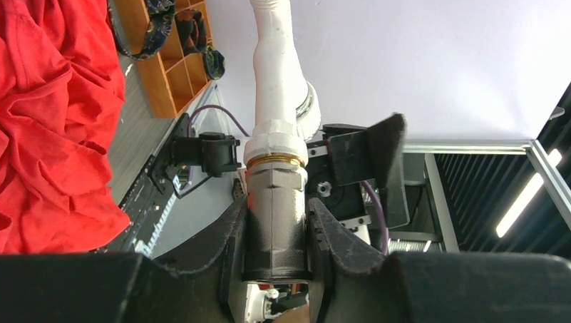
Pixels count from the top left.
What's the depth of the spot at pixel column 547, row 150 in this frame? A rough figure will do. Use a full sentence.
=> The distance from the camera to the spot at pixel column 547, row 150 comes out to 2598 millimeters.
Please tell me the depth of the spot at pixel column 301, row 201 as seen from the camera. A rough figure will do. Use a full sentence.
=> From the lens, the spot at pixel column 301, row 201 is about 128 millimeters away.
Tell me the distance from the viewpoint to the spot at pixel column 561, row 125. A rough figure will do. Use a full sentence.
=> The image puts the spot at pixel column 561, row 125 at a depth of 2470 millimeters.
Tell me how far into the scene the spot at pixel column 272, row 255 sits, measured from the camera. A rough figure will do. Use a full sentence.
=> Looking through the camera, the spot at pixel column 272, row 255 is about 111 millimeters away.
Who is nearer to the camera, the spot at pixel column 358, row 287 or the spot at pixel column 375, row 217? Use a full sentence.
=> Of the spot at pixel column 358, row 287 and the spot at pixel column 375, row 217, the camera is closer to the spot at pixel column 358, row 287.
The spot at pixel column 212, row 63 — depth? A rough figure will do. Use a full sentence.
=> The spot at pixel column 212, row 63 is at a depth of 767 millimeters.
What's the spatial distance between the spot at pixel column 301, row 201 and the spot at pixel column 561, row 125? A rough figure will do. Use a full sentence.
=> Taking depth into account, the spot at pixel column 301, row 201 and the spot at pixel column 561, row 125 are 3223 millimeters apart.
